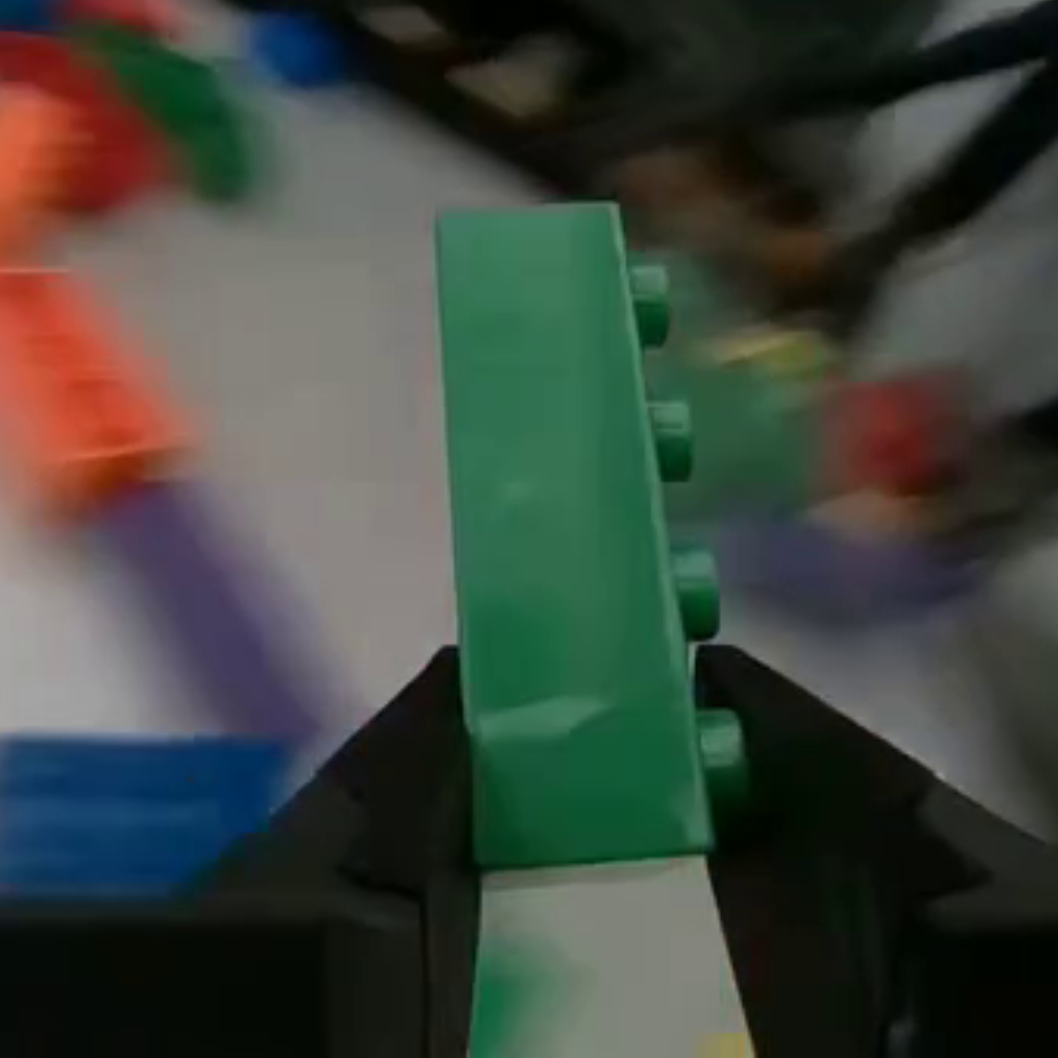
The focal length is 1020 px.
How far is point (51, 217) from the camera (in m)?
0.315
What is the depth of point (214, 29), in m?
0.471
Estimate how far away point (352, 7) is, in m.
0.522
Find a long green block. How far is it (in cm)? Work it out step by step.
Pixel: (577, 665)
Edge pixels: (456, 541), (663, 528)
Span in pixels = sqrt((663 - 456)**2 + (541 - 528)**2) = 207 px
Real span ~ 1.9 cm
Depth = focal length * real span / span in pixels = 1020 * 1.9 / 207 = 9.4 cm
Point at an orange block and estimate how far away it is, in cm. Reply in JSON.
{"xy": [76, 414], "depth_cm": 23.7}
